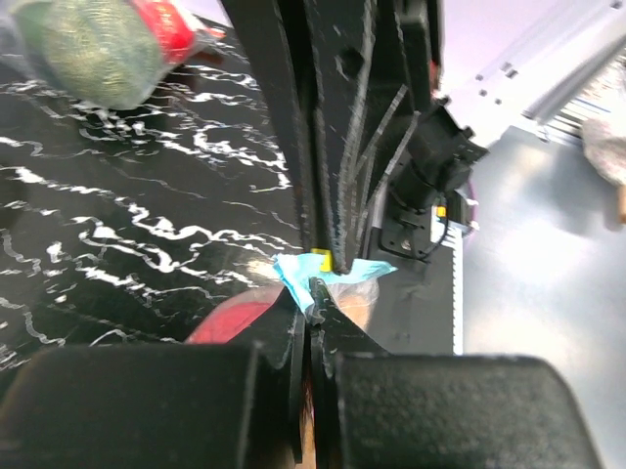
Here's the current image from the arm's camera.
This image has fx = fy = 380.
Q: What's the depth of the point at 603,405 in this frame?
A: Roughly 46.2 cm from the viewpoint.
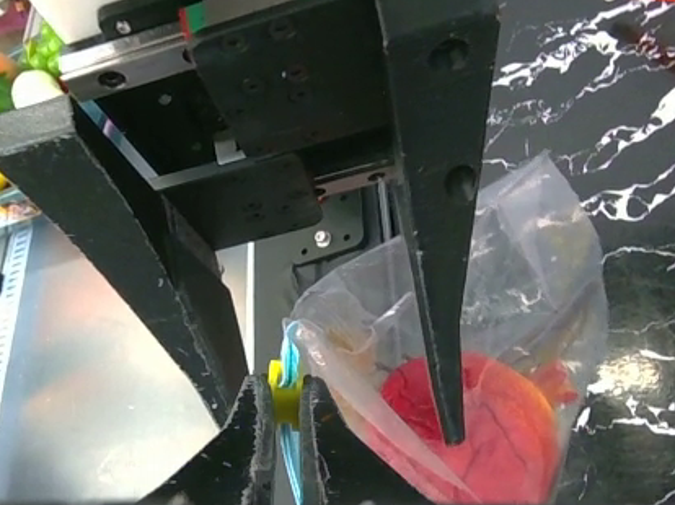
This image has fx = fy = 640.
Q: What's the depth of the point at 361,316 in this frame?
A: Roughly 21.4 cm from the viewpoint.
